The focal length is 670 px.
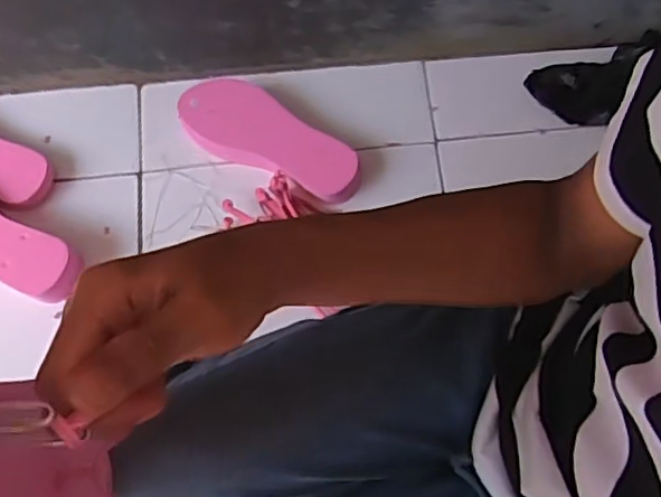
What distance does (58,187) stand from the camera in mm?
882

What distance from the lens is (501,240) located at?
0.412 metres

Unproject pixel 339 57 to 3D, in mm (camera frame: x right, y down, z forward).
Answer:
(12, -260, 914)

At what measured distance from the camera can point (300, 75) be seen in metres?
0.912

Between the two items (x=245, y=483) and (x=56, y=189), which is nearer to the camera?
(x=245, y=483)

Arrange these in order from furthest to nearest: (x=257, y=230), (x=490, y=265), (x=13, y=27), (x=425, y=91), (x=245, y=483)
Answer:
(x=425, y=91) → (x=13, y=27) → (x=245, y=483) → (x=490, y=265) → (x=257, y=230)

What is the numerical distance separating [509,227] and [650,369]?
12.0 cm

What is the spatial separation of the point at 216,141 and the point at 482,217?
51.6 cm

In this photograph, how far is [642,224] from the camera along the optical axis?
1.199 ft

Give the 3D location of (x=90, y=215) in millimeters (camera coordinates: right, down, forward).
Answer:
(-307, -42, 865)

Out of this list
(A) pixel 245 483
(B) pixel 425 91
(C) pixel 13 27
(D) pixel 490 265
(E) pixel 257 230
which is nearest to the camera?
(E) pixel 257 230

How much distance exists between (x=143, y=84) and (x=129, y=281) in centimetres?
72.7

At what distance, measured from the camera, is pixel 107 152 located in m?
0.898

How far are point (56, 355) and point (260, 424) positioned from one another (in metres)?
0.219

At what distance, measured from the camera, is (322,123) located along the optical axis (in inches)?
34.49

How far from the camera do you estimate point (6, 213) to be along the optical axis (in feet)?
2.782

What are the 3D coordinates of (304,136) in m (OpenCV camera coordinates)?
(-0.032, -0.142, 0.846)

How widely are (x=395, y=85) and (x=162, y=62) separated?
313 mm

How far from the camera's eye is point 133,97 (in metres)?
0.921

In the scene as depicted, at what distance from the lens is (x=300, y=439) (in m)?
0.455

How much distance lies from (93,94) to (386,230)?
0.696 m

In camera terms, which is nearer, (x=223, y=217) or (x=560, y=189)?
(x=560, y=189)

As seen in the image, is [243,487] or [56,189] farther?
[56,189]
